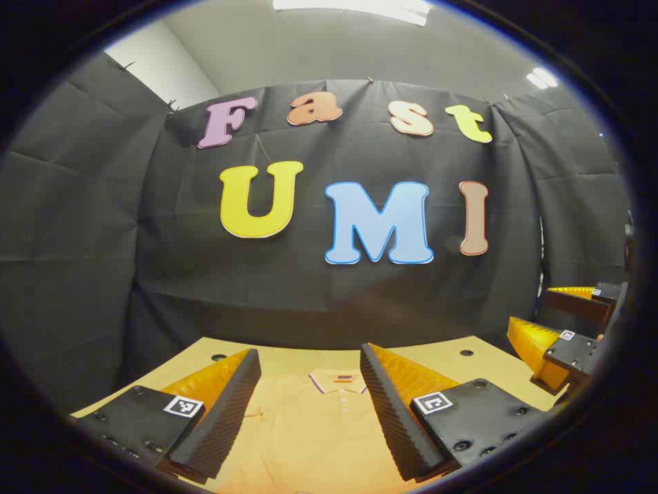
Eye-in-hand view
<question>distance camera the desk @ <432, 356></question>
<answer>around 63.3 cm</answer>
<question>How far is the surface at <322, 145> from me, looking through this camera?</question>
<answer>around 86.9 cm</answer>
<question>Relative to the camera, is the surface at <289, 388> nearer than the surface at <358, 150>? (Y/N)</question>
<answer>Y</answer>
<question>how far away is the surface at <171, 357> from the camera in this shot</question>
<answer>around 75.5 cm</answer>
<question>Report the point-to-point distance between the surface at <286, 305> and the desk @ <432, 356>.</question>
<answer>around 58.8 cm</answer>
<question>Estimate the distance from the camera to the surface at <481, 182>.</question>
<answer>around 76.5 cm</answer>
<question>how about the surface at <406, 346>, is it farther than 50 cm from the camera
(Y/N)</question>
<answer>Y</answer>
